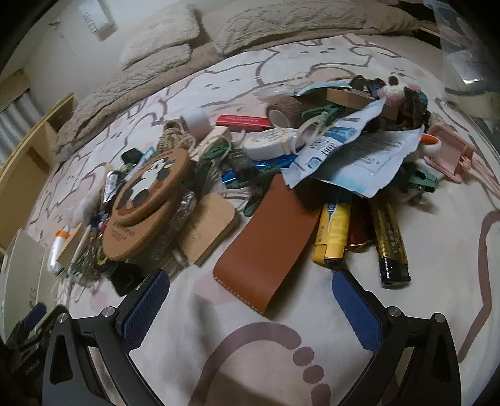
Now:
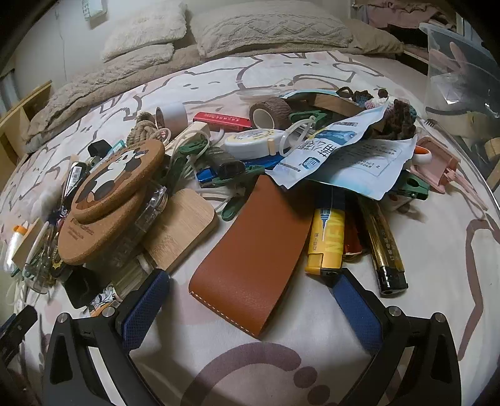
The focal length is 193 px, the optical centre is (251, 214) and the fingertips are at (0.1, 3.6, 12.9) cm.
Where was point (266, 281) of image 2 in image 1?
[273, 269]
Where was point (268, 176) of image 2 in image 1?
[281, 176]
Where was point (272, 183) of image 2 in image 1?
[283, 182]
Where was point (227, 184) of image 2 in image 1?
[246, 185]
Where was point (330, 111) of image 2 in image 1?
[339, 105]
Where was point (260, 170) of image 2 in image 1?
[275, 169]
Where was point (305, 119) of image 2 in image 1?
[317, 115]
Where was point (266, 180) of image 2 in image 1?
[279, 179]
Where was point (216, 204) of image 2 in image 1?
[238, 202]
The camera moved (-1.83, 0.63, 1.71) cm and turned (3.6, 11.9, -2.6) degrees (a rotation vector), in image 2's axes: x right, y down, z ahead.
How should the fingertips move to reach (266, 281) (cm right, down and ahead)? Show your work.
In image 1: (273, 269)
Lens distortion: small
Corrected for the turn = (273, 269) rotated by (-3.6, -11.9, 2.6) degrees = (230, 282)
Disparity in x = 230 - 266 = -36 px
Pixels from centre = 230 - 251 = -21 px
Depth = (focal length * move right - pixels from centre * move ahead) / disparity = (193 * (-1.83) - (-21) * 1.71) / (-36) = (-353.19 - (-35.91)) / (-36) = -317.28 / (-36) = 8.8 cm
Right of the camera = (x - centre x) * depth / focal length = (266 - 251) * 8.8 / 193 = 0.7 cm
Down from the camera = (y - centre y) * depth / focal length = (281 - 214) * 8.8 / 193 = 3.1 cm
Offset = (right, down, depth) - fingertips = (0.7, 3.1, 8.8) - (0.1, 3.6, 12.9) = (0.6, -0.5, -4.1) cm
Between the fingers? maybe
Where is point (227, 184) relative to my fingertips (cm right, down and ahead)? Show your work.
In image 1: (246, 185)
Lens distortion: small
Corrected for the turn = (246, 185) rotated by (-3.6, -11.9, 2.6) degrees = (206, 196)
Disparity in x = 206 - 227 = -21 px
Pixels from centre = 206 - 251 = -45 px
Depth = (focal length * move right - pixels from centre * move ahead) / disparity = (193 * (-1.83) - (-45) * 1.71) / (-21) = (-353.19 - (-76.95)) / (-21) = -276.24 / (-21) = 13.2 cm
Right of the camera = (x - centre x) * depth / focal length = (227 - 251) * 13.2 / 193 = -1.6 cm
Down from the camera = (y - centre y) * depth / focal length = (184 - 214) * 13.2 / 193 = -2.1 cm
Offset = (right, down, depth) - fingertips = (-1.6, -2.1, 13.2) - (0.1, 3.6, 12.9) = (-1.7, -5.7, 0.3) cm
Between the fingers? no
